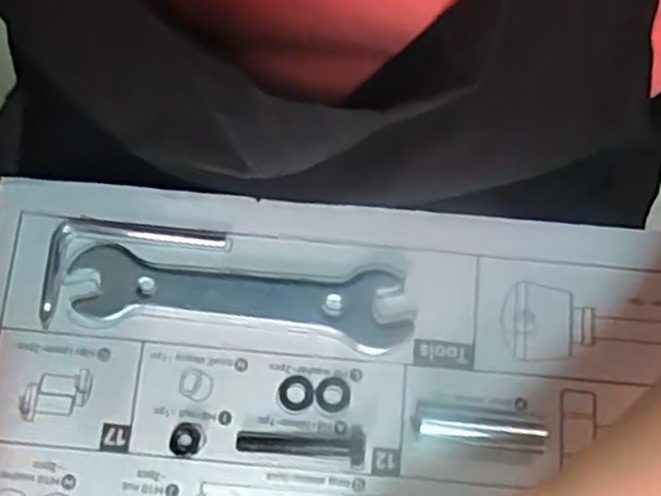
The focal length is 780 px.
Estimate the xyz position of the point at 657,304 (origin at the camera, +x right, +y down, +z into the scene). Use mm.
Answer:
(153, 27, 366)

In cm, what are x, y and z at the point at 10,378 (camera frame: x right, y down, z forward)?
(-14.2, 5.8, 34.4)

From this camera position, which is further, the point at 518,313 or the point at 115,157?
the point at 115,157

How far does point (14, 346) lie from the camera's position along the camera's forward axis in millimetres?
349

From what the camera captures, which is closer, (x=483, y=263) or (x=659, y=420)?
(x=659, y=420)

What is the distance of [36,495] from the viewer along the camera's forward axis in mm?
333

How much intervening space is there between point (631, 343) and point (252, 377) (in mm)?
176

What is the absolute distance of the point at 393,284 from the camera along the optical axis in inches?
14.16

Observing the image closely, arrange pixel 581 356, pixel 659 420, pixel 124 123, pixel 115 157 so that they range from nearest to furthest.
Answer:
pixel 659 420, pixel 124 123, pixel 581 356, pixel 115 157

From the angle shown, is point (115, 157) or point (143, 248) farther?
point (115, 157)

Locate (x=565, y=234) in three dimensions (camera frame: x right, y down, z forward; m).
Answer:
(0.113, -0.006, 0.376)

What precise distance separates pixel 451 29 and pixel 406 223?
0.502 ft

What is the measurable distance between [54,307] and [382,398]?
15.3 cm

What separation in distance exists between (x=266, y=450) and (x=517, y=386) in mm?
116

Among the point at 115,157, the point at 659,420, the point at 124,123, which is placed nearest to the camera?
the point at 659,420

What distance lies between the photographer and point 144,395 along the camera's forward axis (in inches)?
13.62

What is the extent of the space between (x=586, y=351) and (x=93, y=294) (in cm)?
22.7

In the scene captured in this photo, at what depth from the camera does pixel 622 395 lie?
0.35m

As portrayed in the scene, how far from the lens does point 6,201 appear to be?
36.3 cm

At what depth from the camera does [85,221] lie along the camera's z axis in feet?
1.18

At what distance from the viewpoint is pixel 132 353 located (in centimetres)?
35.0

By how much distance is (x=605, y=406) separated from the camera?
1.152 ft

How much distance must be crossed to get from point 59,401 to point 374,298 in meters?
0.15
